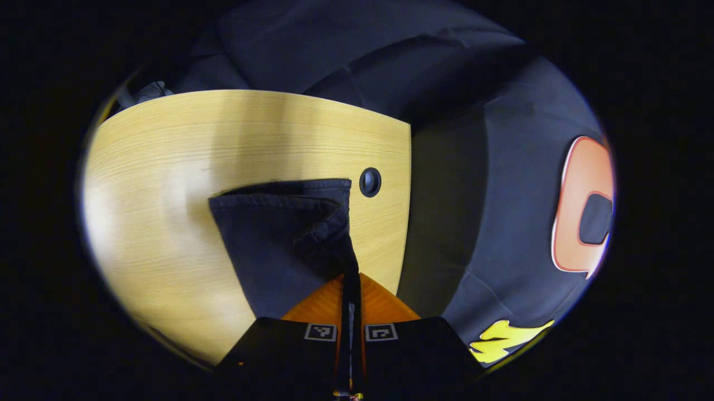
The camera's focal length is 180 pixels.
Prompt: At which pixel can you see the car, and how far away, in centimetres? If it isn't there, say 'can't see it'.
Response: can't see it

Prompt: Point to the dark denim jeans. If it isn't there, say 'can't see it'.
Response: <279, 234>

